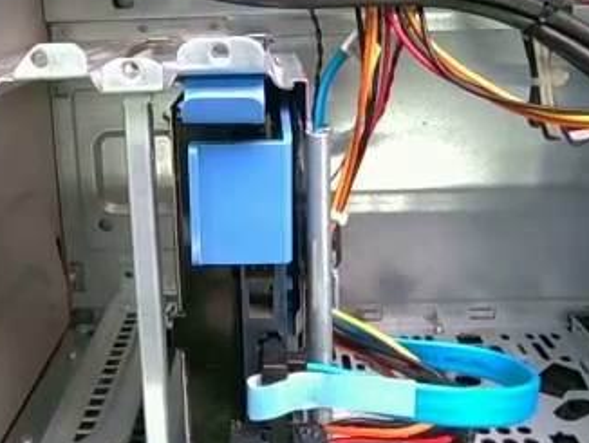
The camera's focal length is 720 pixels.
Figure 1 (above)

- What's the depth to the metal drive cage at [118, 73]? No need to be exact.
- approx. 139 millimetres
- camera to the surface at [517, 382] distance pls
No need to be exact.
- approx. 192 millimetres
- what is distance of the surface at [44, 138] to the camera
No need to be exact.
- approx. 281 millimetres
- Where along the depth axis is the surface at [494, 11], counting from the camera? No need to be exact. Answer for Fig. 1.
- approx. 217 millimetres
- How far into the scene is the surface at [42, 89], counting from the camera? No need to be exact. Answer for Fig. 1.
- approx. 279 millimetres
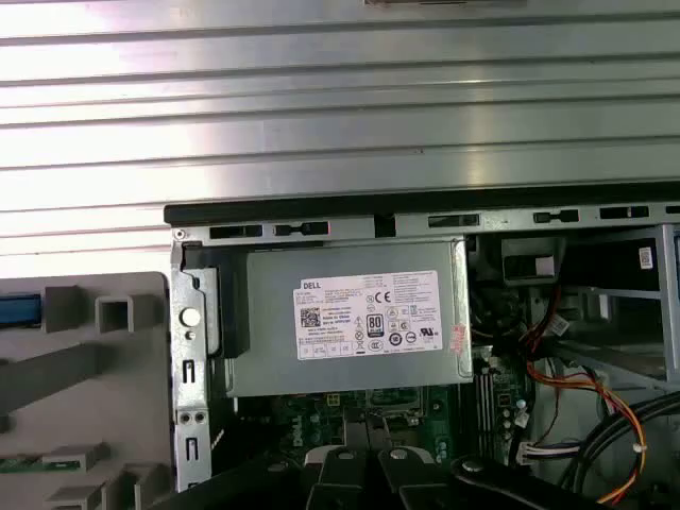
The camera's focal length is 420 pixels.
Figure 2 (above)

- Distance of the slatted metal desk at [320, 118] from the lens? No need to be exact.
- approx. 386 millimetres
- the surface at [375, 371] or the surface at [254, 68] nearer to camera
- the surface at [375, 371]
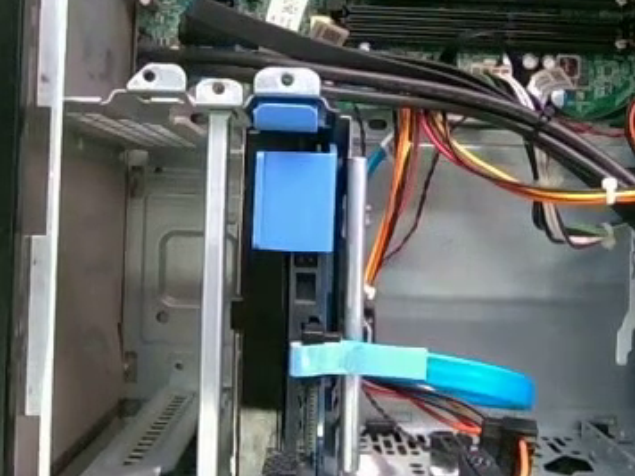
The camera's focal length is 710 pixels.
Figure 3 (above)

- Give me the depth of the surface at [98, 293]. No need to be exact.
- approx. 299 millimetres
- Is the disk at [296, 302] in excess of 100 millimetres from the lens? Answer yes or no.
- yes
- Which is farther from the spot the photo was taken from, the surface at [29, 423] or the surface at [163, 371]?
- the surface at [163, 371]
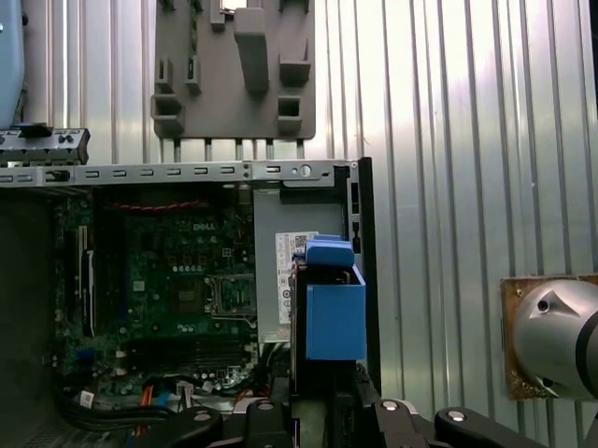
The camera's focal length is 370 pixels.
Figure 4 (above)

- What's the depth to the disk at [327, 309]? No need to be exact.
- approx. 125 millimetres
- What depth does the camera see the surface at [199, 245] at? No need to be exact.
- approx. 453 millimetres
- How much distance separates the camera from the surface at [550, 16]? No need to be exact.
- approx. 508 millimetres
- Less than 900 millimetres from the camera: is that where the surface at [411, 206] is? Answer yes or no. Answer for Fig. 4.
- yes
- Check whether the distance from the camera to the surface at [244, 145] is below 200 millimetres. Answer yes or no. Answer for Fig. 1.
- yes
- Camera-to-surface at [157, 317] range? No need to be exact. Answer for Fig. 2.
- approx. 372 millimetres
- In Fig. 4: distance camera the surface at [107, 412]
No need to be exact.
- approx. 369 millimetres
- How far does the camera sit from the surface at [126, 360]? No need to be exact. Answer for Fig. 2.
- approx. 369 millimetres
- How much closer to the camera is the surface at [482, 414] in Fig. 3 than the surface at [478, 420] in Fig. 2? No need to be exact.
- 142 millimetres
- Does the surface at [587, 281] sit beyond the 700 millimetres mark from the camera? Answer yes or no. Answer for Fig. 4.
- no
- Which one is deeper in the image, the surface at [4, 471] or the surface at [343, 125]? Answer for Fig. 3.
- the surface at [343, 125]
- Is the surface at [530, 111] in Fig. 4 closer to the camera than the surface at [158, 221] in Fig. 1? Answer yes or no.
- no
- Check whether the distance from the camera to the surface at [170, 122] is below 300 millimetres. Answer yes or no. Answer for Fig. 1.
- yes
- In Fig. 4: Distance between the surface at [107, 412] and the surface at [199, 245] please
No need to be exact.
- approx. 198 millimetres
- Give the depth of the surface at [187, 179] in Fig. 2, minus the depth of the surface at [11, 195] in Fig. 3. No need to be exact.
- 211 millimetres
